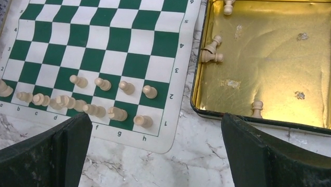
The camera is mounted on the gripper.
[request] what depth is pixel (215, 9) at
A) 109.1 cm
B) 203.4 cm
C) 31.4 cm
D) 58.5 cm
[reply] C
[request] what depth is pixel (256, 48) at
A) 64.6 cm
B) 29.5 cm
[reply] B
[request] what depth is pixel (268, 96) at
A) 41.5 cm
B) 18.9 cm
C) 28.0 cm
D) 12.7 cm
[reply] C
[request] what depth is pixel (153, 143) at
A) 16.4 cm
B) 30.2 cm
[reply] B
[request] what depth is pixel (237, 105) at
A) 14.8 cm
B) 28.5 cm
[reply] B
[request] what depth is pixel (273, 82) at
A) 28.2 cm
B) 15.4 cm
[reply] A
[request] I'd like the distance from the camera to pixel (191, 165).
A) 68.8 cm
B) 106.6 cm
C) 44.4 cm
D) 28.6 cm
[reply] D
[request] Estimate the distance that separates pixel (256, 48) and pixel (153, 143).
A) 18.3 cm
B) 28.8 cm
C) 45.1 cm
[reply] A
